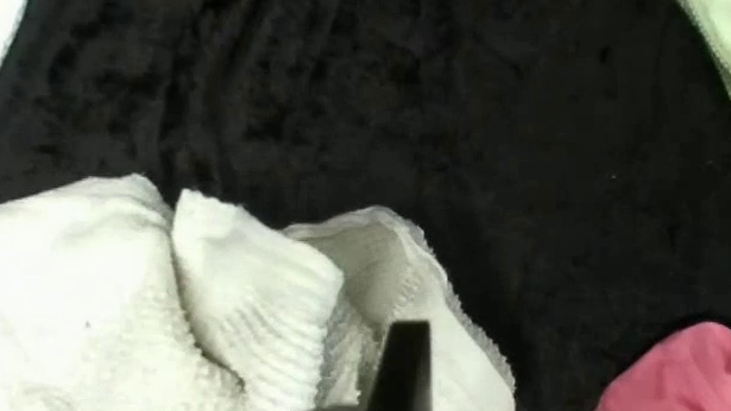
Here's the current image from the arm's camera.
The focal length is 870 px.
Depth to the cream fringed cloth @ (x=84, y=336), please.
A: 0.339 m
B: 0.691 m

A

Depth to the spot at pixel (x=635, y=371), please.
A: 0.045 m
B: 0.184 m
C: 0.091 m
D: 0.374 m

D

Depth to the spot at pixel (x=388, y=364), please.
A: 0.139 m
B: 0.081 m
C: 0.047 m

A

Depth to the spot at pixel (x=495, y=334), please.
A: 0.227 m
B: 0.382 m

B

Depth to the spot at pixel (x=505, y=187), please.
A: 0.209 m
B: 0.364 m
C: 0.120 m
D: 0.069 m

B

Depth to the spot at pixel (x=613, y=234), please.
A: 0.225 m
B: 0.366 m

B

What's the z-distance of the spot at pixel (x=321, y=133) from the camera?
A: 0.363 m
B: 0.203 m
C: 0.113 m
D: 0.063 m

A

